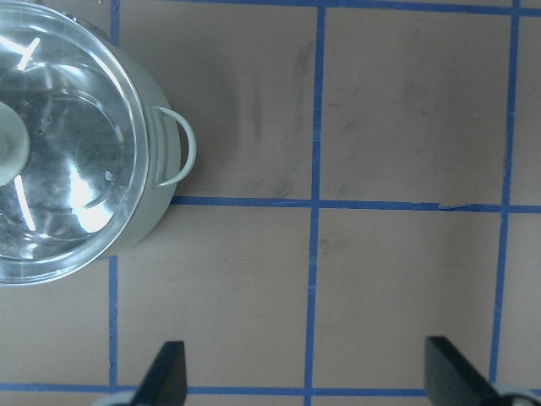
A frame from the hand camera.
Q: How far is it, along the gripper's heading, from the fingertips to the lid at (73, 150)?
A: 27.2 cm along the approach axis.
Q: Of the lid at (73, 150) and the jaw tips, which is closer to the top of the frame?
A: The lid at (73, 150) is closer to the top edge than the jaw tips.
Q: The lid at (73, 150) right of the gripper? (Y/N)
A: N
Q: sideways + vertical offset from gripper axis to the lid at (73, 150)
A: Go 22.8 cm left and 9.1 cm up.
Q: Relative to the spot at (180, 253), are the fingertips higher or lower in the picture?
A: The fingertips are lower in the picture.
